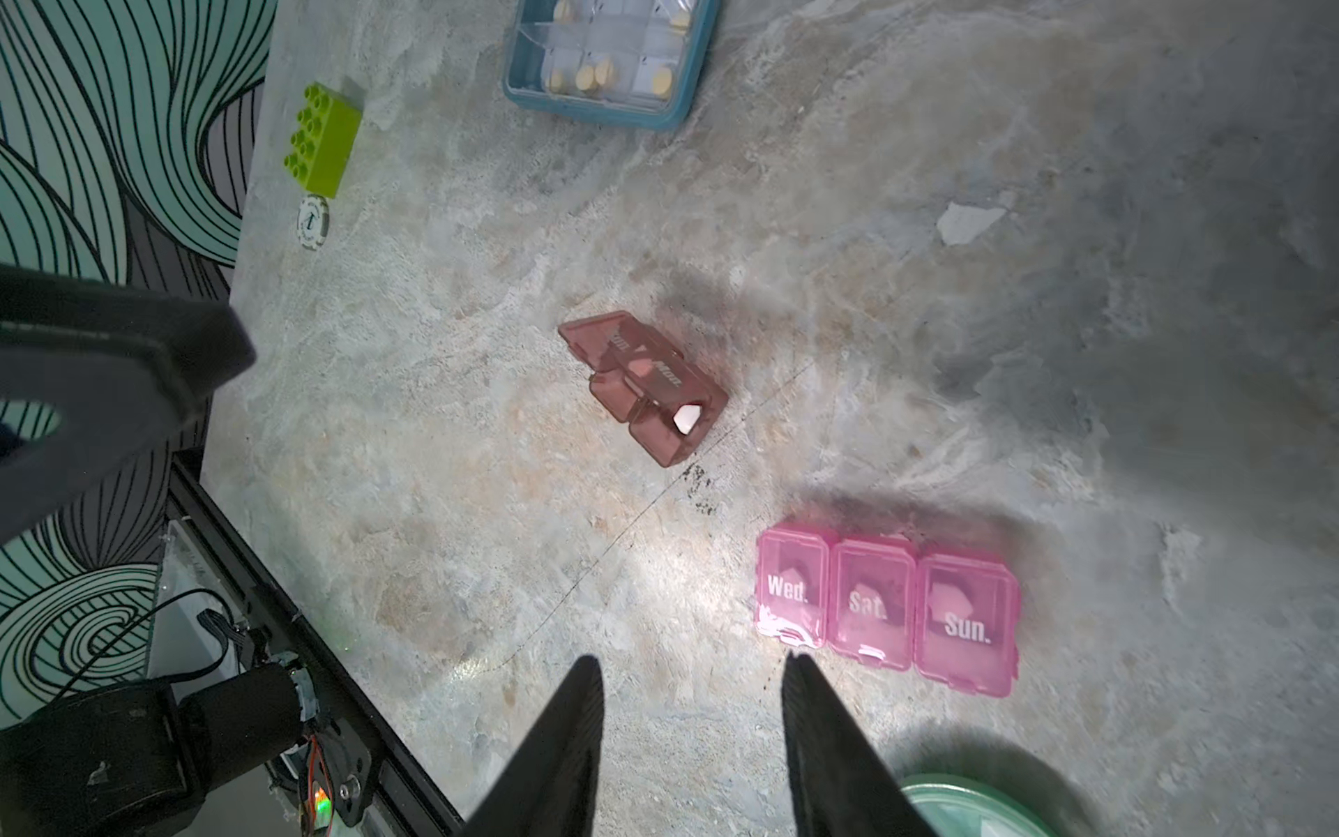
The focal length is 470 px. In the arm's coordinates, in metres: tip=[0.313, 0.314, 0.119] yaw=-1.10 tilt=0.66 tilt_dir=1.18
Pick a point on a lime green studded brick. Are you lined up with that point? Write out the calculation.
Lime green studded brick: pixel (328, 117)
Going straight down, the gripper lands at: (789, 565)
Error right in the picture ≈ -0.321 m
Error up in the picture ≈ 0.246 m
Picture right, in the arm's axes = (cos(yaw), sin(yaw)) = (cos(-1.10), sin(-1.10)) = (0.454, -0.891)
Picture up, in the arm's axes = (-sin(yaw), cos(yaw)) = (0.891, 0.454)
Move = error right × picture right + error up × picture up = -0.321 × (0.454, -0.891) + 0.246 × (0.891, 0.454) = (0.073, 0.398) m
Target = tip + move = (0.313, 0.314) + (0.073, 0.398) = (0.386, 0.712) m
Distance to move = √(0.073² + 0.398²) = 0.405 m
Lined up (within 0.02 m)? 0.405 ≥ 0.02, so no
